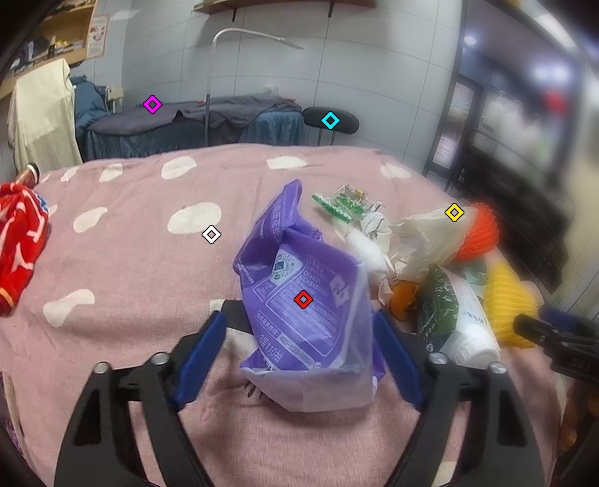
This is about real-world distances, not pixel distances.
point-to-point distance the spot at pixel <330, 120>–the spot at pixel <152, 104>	170.2 cm.
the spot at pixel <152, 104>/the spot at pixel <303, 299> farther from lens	The spot at pixel <152, 104>.
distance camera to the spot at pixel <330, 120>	109.3 cm.
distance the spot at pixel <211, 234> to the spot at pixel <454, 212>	22.6 cm.
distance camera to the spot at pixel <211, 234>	23.1 cm.
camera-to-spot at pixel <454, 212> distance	13.7 cm.
